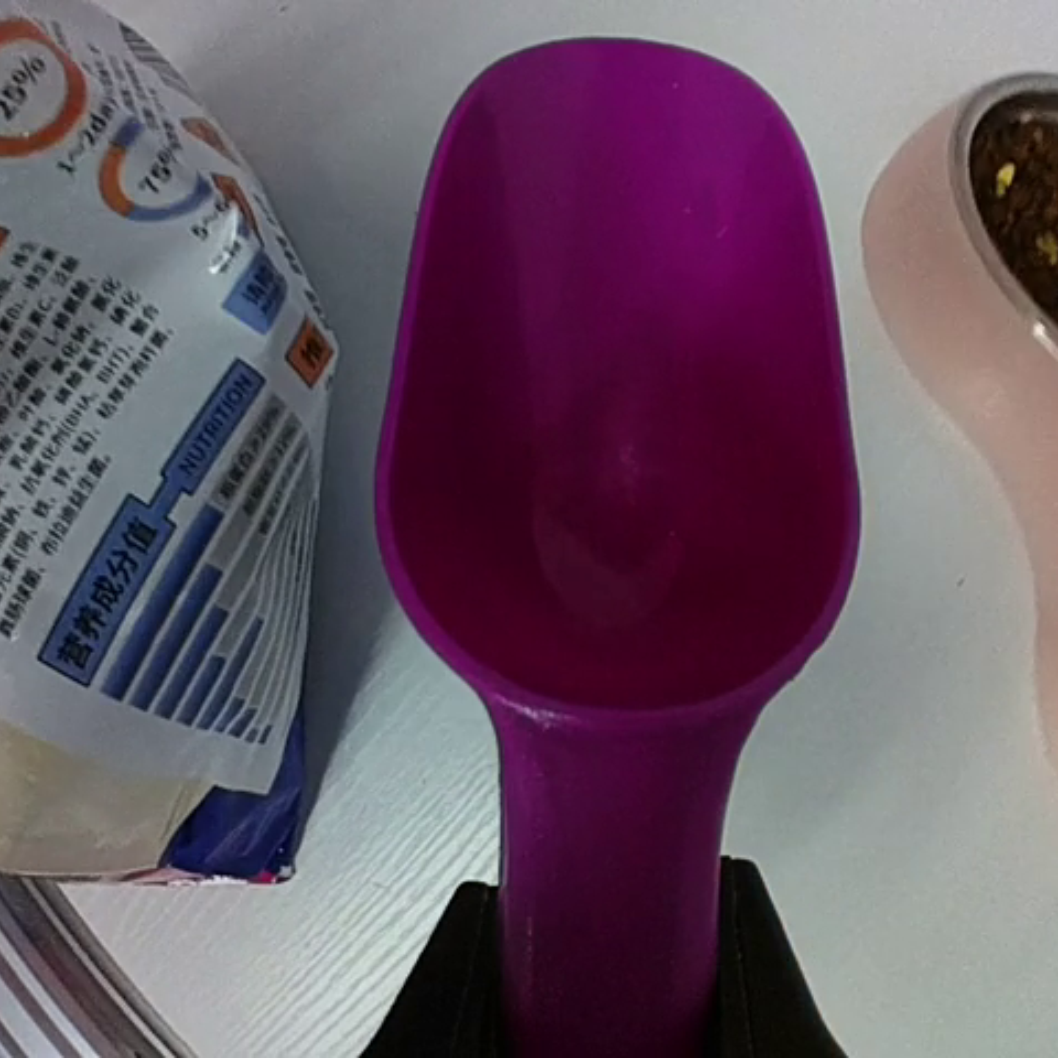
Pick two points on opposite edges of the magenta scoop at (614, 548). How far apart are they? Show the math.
Real span ≈ 5.1 cm
Edge pixels: (382, 548), (858, 548)
Span in the image = 858 − 382 = 476 px
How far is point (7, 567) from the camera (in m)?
0.11
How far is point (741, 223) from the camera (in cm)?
11.0
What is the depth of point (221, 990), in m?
0.21
